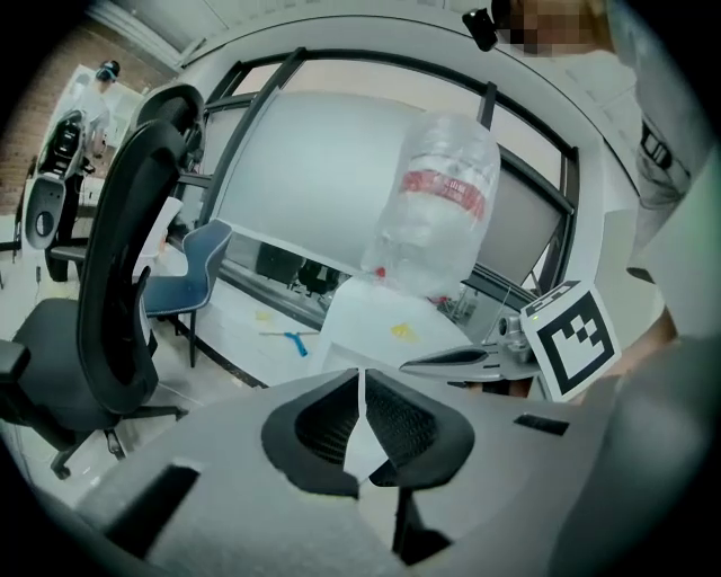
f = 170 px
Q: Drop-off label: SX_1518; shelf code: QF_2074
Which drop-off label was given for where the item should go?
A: SX_1518
Q: Quick check: how far is the point at (377, 320) from the spot at pixel (234, 238)? I need it in cm. Just the number.
A: 147.6
Q: How far into the scene is the point at (377, 320), counting from the camera? I need it in cm. Just the number.
A: 30.2
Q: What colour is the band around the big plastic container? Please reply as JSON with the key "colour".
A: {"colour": "red"}
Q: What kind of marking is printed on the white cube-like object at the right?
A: A black-and-white square fiducial marker
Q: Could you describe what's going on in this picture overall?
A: This is a wide, fisheye view of a bright indoor room with chairs, large dark-framed windows and a brick wall in one corner. Dark gripper fingers sit in the foreground, with a big clear plastic container on a white surface beyond them. One person is partly visible close by on the right, and another is in the background on the left.
Q: Is the spot at pixel (428, 364) farther from the camera than the spot at pixel (234, 238), or is it the other way around?
A: spot at pixel (234, 238)
